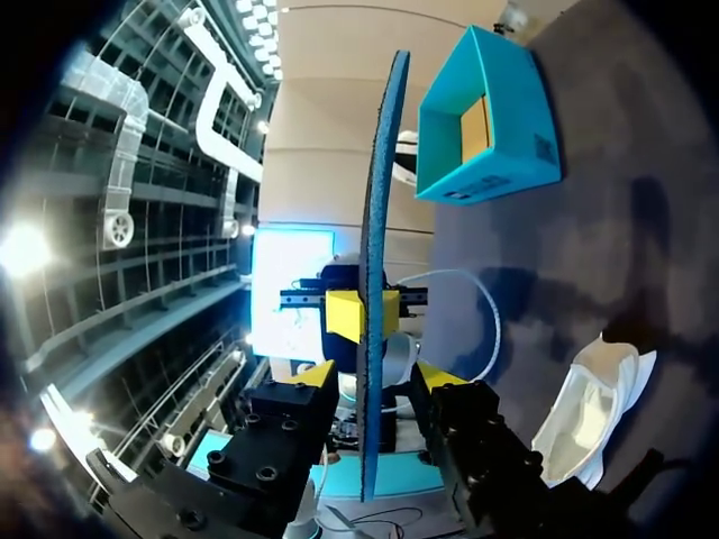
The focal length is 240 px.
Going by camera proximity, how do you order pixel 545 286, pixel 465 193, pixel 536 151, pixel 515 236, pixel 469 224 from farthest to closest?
pixel 469 224, pixel 465 193, pixel 515 236, pixel 545 286, pixel 536 151

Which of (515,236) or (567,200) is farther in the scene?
(515,236)

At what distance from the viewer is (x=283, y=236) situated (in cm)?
171.2

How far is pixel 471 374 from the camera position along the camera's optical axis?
52.3 centimetres

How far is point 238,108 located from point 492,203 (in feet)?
23.334

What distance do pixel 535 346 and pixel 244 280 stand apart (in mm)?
6823

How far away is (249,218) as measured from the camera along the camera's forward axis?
5.845 m

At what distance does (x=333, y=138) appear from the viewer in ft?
5.686

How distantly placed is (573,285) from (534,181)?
0.586 ft

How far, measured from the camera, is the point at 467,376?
1.765 ft

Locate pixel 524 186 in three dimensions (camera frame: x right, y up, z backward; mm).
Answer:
(268, 161, -344)

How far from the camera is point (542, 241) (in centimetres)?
32.0

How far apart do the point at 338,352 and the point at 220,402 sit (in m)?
7.169

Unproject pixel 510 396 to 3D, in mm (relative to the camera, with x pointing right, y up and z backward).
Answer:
(257, -230, -355)

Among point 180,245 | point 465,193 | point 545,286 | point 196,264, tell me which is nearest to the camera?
point 545,286

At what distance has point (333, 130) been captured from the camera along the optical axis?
1714 mm

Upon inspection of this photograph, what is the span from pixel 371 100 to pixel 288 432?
7.469 feet

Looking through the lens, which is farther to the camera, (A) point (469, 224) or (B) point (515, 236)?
(A) point (469, 224)

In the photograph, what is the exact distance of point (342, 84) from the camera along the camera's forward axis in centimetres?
160.4

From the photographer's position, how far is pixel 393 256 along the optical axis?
2.031 m

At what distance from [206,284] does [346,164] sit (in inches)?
219.52

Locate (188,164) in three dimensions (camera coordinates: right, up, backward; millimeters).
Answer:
(-4287, 2559, -3684)

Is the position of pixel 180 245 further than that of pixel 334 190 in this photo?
Yes
